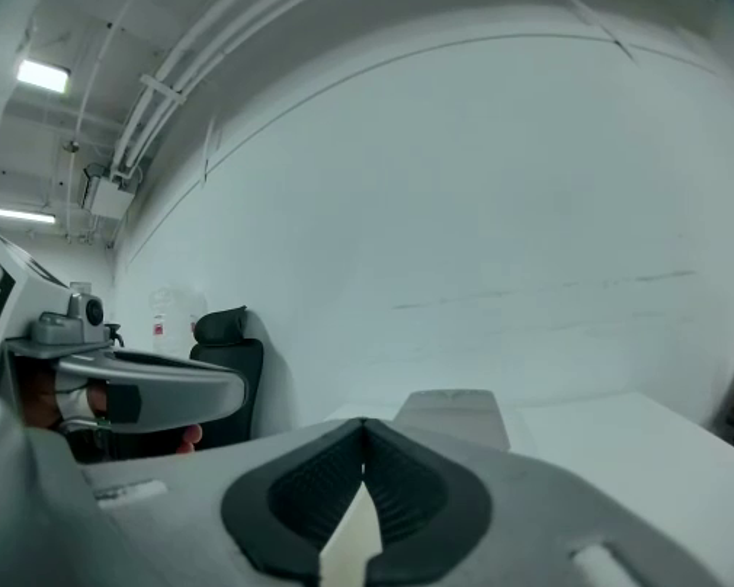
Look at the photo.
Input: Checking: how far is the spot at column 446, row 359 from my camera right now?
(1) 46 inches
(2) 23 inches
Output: (2)
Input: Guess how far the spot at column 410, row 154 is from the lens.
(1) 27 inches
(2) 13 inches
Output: (1)
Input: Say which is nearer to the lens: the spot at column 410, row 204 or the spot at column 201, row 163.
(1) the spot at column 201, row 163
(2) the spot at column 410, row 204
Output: (2)
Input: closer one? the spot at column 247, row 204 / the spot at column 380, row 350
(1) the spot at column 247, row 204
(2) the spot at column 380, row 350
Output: (2)
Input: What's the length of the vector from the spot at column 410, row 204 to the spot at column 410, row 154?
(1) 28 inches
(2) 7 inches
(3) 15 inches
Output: (2)
